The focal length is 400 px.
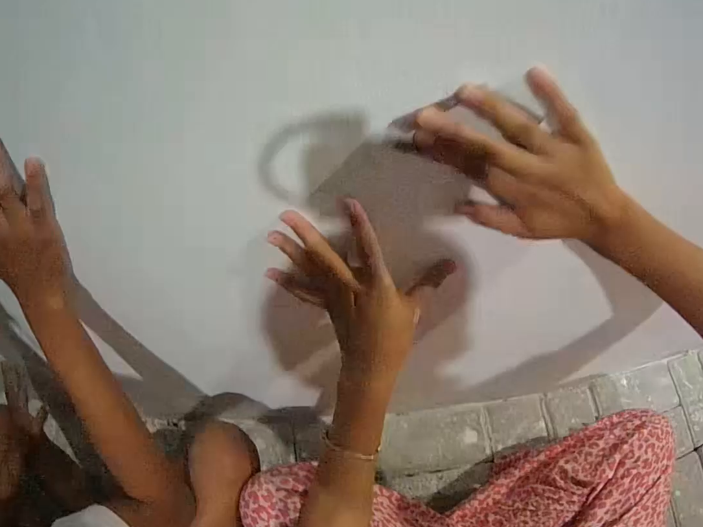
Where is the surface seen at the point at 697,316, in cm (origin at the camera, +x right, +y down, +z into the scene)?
(26.1, 4.5, 21.7)

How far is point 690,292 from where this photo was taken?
21.8 centimetres

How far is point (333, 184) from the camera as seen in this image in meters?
0.272

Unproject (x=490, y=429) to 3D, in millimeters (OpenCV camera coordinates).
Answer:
(231, 290, 615)

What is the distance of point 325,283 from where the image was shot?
329mm

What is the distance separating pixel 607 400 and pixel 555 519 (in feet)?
1.039

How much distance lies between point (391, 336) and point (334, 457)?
0.123m

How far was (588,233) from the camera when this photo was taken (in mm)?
253

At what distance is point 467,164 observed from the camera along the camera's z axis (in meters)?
0.247

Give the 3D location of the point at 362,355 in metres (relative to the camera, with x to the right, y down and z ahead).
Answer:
(0.008, 0.078, 0.331)

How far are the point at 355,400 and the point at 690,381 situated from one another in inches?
30.76

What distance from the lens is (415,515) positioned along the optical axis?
1.386ft

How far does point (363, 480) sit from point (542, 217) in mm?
276

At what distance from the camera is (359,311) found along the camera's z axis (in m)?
0.326

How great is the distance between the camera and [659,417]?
1.356 feet

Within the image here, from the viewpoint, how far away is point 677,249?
220mm
